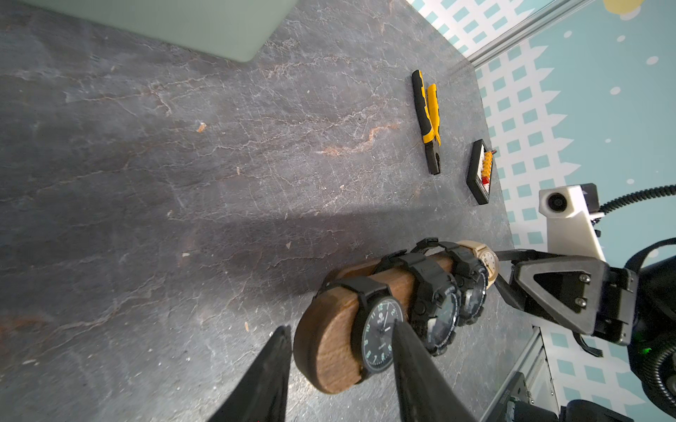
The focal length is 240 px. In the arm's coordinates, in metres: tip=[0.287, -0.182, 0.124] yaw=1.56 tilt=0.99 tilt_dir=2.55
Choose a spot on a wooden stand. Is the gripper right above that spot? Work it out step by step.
Wooden stand: pixel (327, 364)
Going straight down, the gripper lands at: (295, 326)
Error right in the image ≈ 0.012 m
Error up in the image ≈ -0.016 m
Image right, in the arm's axes = (cos(yaw), sin(yaw)) = (cos(1.56), sin(1.56)) = (0.011, 1.000)
Image up, in the arm's axes = (-sin(yaw), cos(yaw)) = (-1.000, 0.011)
Move = error right * image right + error up * image up = 0.012 * (0.011, 1.000) + (-0.016) * (-1.000, 0.011) = (0.016, 0.012) m
New position = tip + move = (0.287, -0.182) + (0.016, 0.012) = (0.303, -0.170) m
Length of the move = sqrt(0.016^2 + 0.012^2) = 0.02000 m
Lined up (within 0.02 m)? 0.02000 >= 0.02, so no
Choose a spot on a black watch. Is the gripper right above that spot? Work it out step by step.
Black watch: pixel (379, 312)
Going straight down, the gripper lands at: (295, 326)
Error right in the image ≈ 0.038 m
Error up in the image ≈ 0.005 m
Image right, in the arm's axes = (cos(yaw), sin(yaw)) = (cos(1.56), sin(1.56)) = (0.011, 1.000)
Image up, in the arm's axes = (-sin(yaw), cos(yaw)) = (-1.000, 0.011)
Move = error right * image right + error up * image up = 0.038 * (0.011, 1.000) + 0.005 * (-1.000, 0.011) = (-0.005, 0.038) m
New position = tip + move = (0.287, -0.182) + (-0.005, 0.038) = (0.282, -0.144) m
Length of the move = sqrt((-0.005)^2 + 0.038^2) = 0.038 m
Lined up (within 0.02 m)? 0.038 >= 0.02, so no
